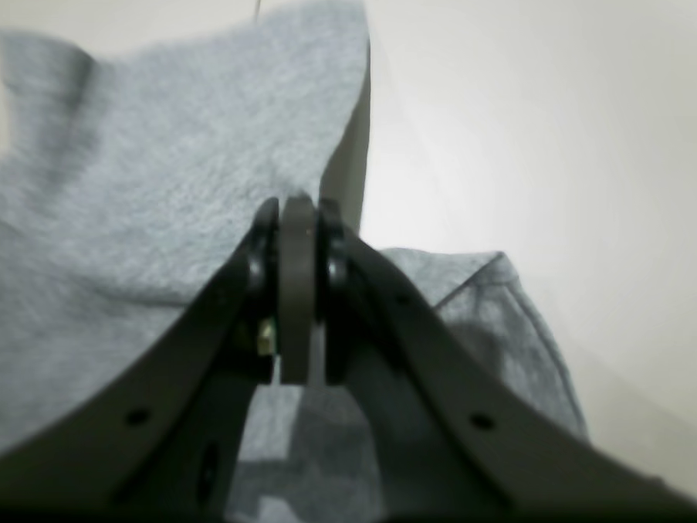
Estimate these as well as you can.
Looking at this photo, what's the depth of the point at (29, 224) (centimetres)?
18.5cm

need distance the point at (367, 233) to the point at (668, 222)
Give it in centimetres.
10.4cm

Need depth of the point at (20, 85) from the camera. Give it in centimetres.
18.1cm

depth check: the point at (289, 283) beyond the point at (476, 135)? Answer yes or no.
no

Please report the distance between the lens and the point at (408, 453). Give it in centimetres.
6.7cm

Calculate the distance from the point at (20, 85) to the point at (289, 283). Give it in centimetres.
18.8cm

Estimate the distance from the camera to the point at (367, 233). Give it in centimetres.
17.0cm

